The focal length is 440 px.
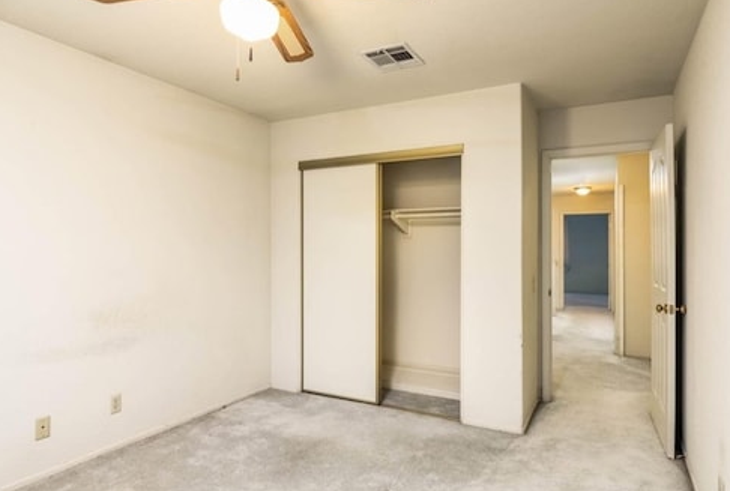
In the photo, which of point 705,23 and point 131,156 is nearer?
point 705,23

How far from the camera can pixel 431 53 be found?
8.41 feet

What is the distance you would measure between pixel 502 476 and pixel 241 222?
104 inches

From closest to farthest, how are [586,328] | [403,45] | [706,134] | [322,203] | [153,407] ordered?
[706,134], [403,45], [153,407], [322,203], [586,328]

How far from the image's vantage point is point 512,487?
2177 millimetres

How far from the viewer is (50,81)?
2.47 meters

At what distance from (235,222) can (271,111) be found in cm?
97

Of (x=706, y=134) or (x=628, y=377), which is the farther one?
(x=628, y=377)

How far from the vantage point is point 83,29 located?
235 cm

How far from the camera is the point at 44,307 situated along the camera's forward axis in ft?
7.89

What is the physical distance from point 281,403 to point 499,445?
1.73m

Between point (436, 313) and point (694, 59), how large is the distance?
2.50 m

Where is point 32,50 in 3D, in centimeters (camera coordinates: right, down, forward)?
(-176, -103, 240)

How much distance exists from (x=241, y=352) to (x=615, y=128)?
11.4 feet

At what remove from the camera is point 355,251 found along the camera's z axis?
3653 mm

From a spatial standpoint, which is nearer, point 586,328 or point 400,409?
point 400,409

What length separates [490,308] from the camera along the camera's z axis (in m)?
3.06

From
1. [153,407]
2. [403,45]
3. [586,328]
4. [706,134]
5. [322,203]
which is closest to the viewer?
[706,134]

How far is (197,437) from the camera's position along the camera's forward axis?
2.85m

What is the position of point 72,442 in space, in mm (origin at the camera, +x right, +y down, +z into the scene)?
(-1654, 1118, 2510)

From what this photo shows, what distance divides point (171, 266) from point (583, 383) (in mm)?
3689

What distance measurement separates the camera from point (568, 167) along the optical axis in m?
5.87

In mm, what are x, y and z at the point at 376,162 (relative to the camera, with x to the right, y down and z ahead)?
(92, -659, 3548)
